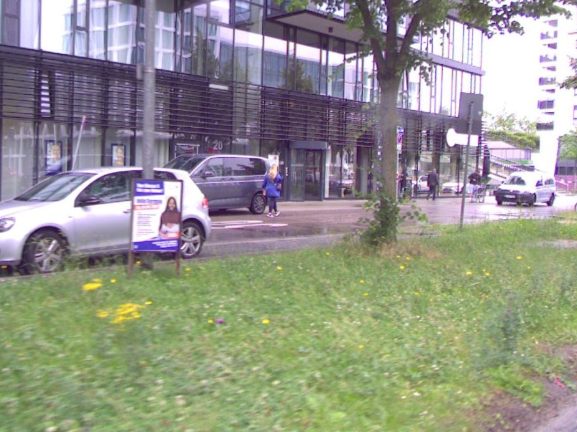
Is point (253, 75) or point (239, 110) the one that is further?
point (253, 75)

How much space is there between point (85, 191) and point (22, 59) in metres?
12.6

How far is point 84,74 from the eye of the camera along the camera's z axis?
65.5 feet

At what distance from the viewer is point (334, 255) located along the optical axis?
971 cm

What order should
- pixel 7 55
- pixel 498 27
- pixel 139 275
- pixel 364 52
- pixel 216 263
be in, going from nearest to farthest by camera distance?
pixel 139 275 < pixel 216 263 < pixel 364 52 < pixel 498 27 < pixel 7 55

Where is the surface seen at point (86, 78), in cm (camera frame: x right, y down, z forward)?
(-716, -471, 2106)

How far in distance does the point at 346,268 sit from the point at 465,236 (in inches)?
197

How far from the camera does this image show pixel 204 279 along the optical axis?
7.66 metres

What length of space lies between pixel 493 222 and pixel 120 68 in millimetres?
13029

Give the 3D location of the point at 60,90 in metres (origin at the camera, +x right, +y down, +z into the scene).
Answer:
(-7.53, -4.00, 19.54)

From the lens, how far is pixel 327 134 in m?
31.6

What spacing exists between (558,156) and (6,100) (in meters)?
79.4

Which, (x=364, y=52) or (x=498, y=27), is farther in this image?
(x=498, y=27)

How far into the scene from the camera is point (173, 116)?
2382 centimetres

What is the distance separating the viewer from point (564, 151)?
69.8m

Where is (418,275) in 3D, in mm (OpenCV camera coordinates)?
(1494, 673, 7813)

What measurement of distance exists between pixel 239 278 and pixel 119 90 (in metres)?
16.3

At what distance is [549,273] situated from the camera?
27.6ft

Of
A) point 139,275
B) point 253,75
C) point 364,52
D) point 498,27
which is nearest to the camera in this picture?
point 139,275

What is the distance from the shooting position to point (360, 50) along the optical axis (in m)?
10.9

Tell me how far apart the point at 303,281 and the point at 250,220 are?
10.4 m

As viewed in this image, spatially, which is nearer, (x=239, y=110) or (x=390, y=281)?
(x=390, y=281)

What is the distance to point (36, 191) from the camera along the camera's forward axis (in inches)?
364
